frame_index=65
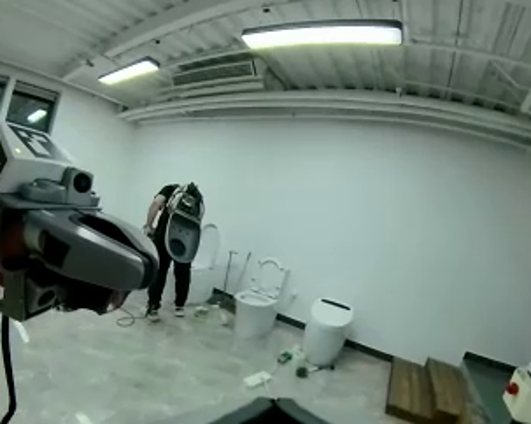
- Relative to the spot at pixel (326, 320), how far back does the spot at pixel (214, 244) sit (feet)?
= 3.7
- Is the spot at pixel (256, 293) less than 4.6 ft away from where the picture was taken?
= no
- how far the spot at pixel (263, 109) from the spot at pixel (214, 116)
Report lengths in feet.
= 2.6
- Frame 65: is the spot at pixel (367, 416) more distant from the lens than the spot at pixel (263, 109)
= no
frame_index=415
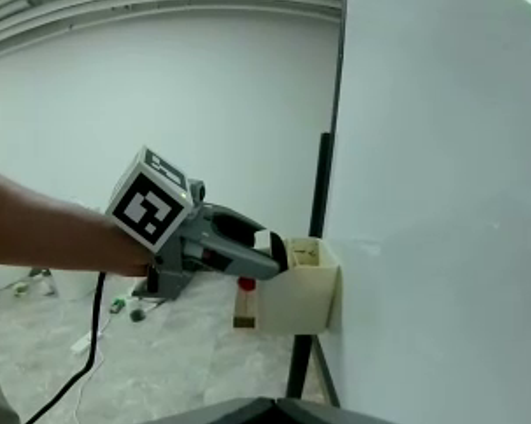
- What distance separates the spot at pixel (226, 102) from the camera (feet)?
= 7.8
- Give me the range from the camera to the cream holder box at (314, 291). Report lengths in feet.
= 1.0
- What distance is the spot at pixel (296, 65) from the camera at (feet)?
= 7.7
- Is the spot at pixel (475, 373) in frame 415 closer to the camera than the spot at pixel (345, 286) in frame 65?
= yes
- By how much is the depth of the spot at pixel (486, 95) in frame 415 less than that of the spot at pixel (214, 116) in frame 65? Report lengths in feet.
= 12.2
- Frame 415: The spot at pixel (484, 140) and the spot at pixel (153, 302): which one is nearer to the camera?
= spot at pixel (484, 140)
